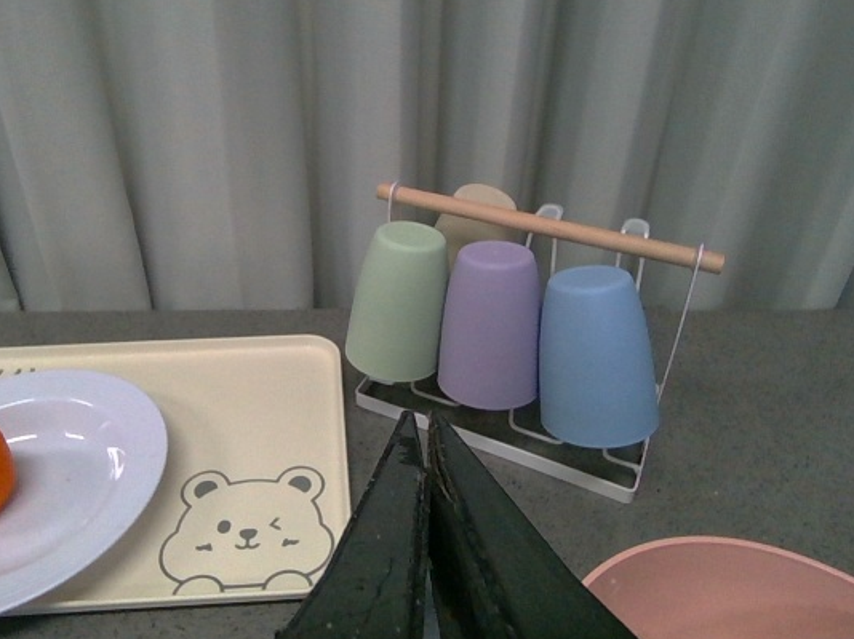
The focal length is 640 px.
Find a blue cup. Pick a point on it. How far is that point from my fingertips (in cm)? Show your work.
Where the fingertips would meet: pixel (402, 427), depth ~ 10.0 cm
Blue cup: pixel (598, 387), depth ~ 40.0 cm
Ahead = object depth - fingertip depth = 40.0 - 10.0 = 30.0 cm
Right of the fingertips ~ 14.7 cm
Down from the fingertips ~ 4.3 cm
Straight-line distance = sqrt(ahead**2 + right**2 + down**2) = sqrt(30.0**2 + 14.7**2 + 4.3**2) = 33.7 cm
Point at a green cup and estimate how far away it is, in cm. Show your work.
Location: (392, 339)
Opposite edges: (387, 380), (408, 220)
Size in pixels = sqrt((408 - 387)**2 + (380 - 220)**2) = 161 px
Physical size ~ 12.2 cm
Distance from the camera = focal length * physical size / size in pixels = 640 * 12.2 / 161 = 48.5 cm
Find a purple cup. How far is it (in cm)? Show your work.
Location: (491, 304)
Opposite edges: (486, 409), (493, 242)
Size in pixels = sqrt((493 - 486)**2 + (409 - 242)**2) = 167 px
Physical size ~ 11.8 cm
Distance from the camera = focal length * physical size / size in pixels = 640 * 11.8 / 167 = 45.2 cm
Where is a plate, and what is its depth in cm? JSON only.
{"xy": [83, 432], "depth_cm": 50.5}
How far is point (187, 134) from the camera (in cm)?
57.9
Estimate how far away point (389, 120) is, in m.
0.584
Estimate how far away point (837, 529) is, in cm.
43.2
